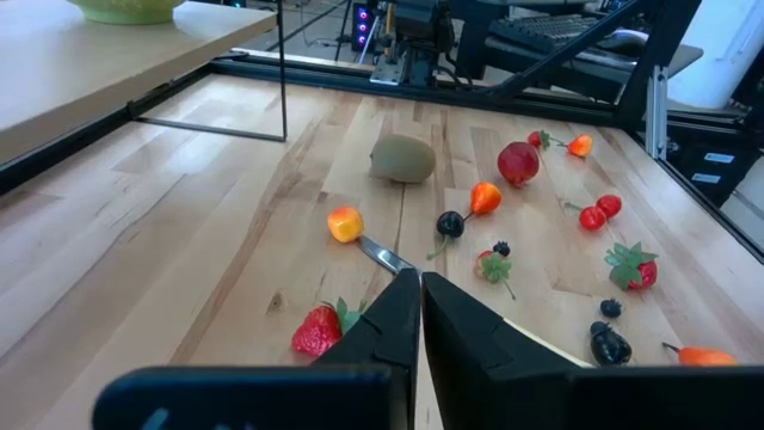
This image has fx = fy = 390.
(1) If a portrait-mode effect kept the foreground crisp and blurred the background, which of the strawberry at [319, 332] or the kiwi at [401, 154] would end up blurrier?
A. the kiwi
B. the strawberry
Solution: A. the kiwi
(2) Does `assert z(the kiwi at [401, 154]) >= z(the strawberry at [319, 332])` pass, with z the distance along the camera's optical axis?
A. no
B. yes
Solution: B. yes
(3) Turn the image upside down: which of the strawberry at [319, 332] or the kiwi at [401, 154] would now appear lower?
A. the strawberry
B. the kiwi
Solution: B. the kiwi
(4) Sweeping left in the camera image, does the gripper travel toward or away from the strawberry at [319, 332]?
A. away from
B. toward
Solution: B. toward
